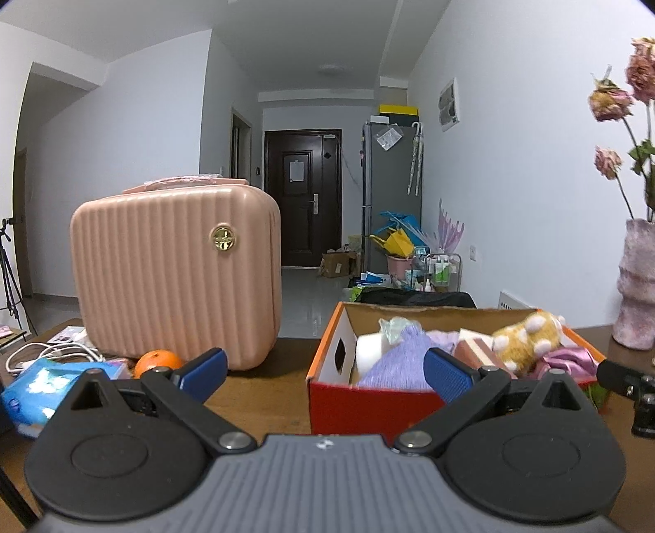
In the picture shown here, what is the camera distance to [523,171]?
3.661 ft

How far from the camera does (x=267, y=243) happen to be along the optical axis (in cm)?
36.2

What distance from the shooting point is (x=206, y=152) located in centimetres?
248.7

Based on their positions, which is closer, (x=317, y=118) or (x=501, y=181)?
(x=501, y=181)

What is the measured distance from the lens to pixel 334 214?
182.90 inches

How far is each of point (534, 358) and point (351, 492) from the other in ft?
1.065

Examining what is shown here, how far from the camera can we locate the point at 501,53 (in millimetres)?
1083

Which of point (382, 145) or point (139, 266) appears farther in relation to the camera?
point (382, 145)

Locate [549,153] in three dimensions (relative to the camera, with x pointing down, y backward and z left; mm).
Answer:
(-441, -905, -855)

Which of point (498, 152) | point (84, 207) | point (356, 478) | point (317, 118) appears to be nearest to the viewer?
point (356, 478)

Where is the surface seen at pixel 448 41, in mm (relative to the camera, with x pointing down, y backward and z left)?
(-1673, -1712, -899)

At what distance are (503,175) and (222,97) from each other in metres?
2.687

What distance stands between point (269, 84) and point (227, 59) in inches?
46.86

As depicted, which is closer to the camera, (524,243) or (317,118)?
(524,243)

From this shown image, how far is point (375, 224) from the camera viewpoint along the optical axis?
2881 millimetres

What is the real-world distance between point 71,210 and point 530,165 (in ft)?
12.521

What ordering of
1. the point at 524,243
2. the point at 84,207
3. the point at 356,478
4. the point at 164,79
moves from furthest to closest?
the point at 164,79 > the point at 524,243 > the point at 84,207 > the point at 356,478

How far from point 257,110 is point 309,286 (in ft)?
8.794

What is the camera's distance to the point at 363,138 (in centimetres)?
281.6

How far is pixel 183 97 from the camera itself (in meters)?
2.233

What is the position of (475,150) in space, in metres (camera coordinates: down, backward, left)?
(-0.694, -1.596, -0.877)

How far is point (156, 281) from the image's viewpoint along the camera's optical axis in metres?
0.337

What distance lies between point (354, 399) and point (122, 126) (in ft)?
10.435
